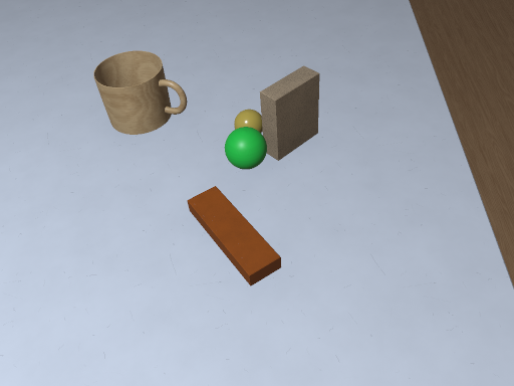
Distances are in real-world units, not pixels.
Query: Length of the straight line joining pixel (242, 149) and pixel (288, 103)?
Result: 8 centimetres
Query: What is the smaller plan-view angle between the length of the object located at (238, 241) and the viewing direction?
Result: 30°
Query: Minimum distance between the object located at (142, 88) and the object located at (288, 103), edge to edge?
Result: 13 centimetres
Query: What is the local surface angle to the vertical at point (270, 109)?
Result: 0°
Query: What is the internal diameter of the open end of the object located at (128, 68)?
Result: 10 centimetres
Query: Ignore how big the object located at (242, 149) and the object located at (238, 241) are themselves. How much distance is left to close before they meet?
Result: 4 centimetres
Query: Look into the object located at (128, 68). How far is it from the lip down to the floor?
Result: 8 centimetres
